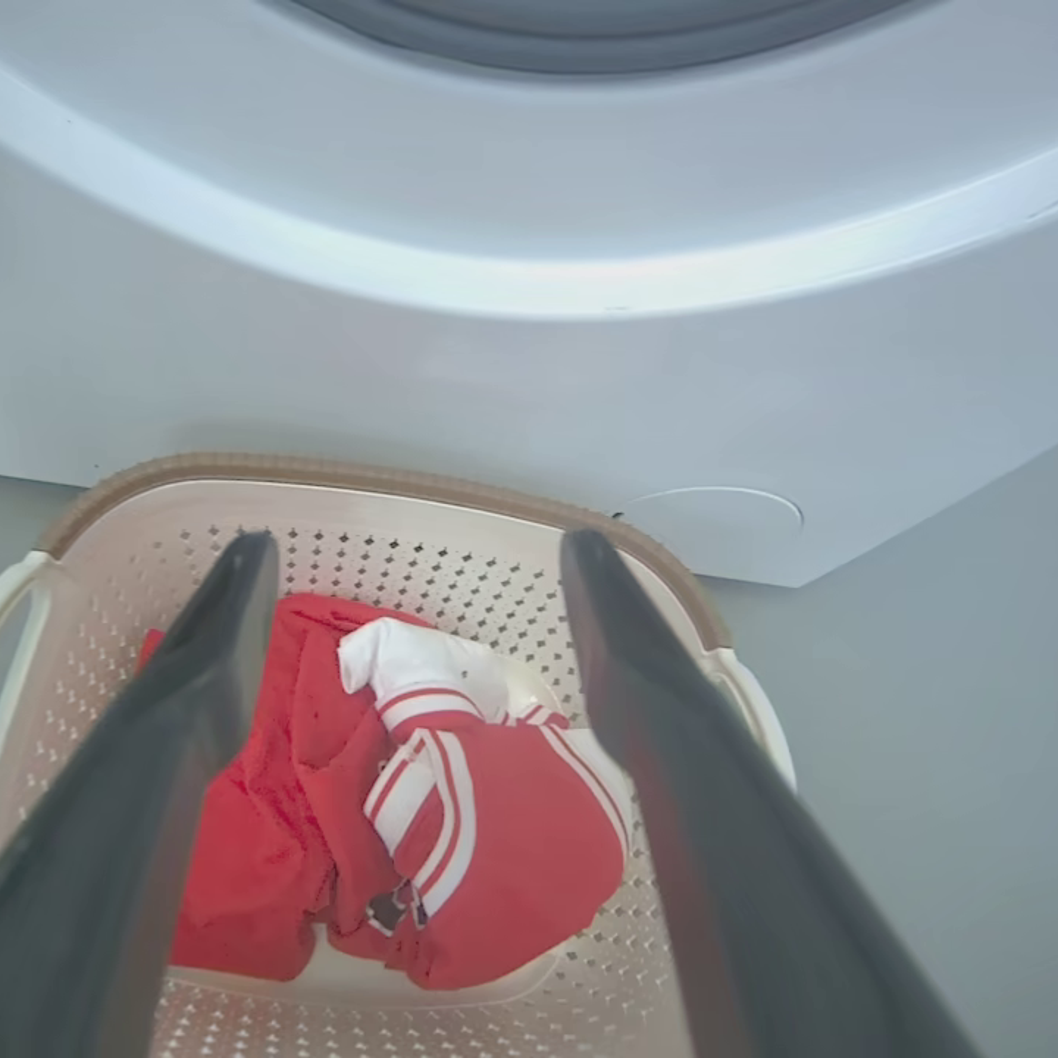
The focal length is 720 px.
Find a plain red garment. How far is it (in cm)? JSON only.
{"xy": [290, 864], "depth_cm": 30.2}
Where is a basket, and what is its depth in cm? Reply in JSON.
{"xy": [419, 545], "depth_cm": 36.6}
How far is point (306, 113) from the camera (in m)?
0.231
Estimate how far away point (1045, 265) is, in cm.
23.4
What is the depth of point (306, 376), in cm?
31.6
